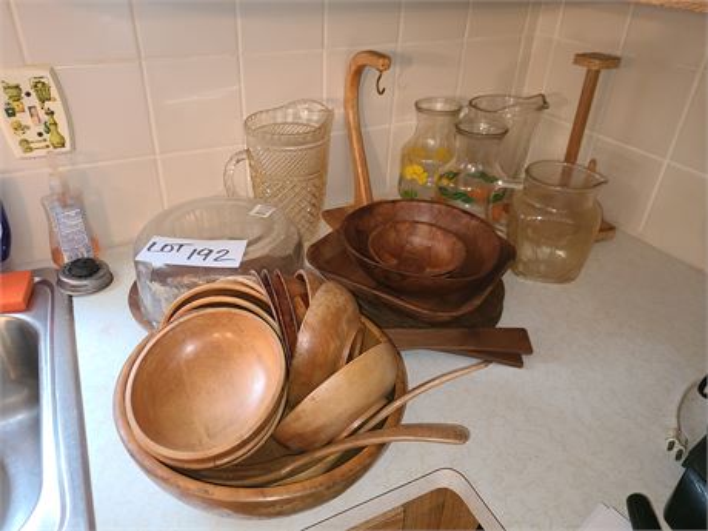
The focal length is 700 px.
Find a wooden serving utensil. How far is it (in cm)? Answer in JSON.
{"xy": [333, 448], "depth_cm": 63.2}
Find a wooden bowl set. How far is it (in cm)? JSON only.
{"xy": [250, 400], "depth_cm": 66.5}
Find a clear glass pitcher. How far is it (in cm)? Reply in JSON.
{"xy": [288, 160], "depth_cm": 94.7}
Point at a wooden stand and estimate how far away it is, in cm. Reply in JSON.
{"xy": [584, 116], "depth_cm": 103.4}
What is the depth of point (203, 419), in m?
0.671
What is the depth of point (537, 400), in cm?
78.3
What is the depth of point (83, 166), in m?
0.902
